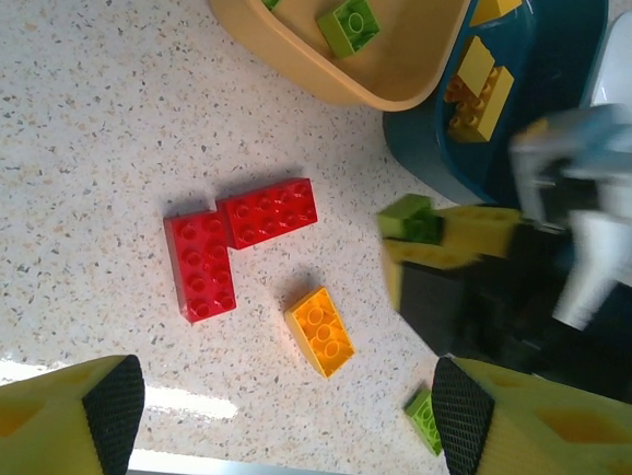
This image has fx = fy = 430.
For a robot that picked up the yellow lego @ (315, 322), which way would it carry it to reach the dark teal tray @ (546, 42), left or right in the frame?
Right.
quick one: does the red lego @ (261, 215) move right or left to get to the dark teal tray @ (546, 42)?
Right.
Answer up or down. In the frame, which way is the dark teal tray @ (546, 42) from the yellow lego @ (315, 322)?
Up.
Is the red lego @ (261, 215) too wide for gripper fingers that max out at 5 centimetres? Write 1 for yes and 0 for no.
0
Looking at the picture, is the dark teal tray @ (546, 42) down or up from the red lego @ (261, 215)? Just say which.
Up.
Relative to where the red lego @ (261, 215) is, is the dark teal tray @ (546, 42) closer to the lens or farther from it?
Farther.
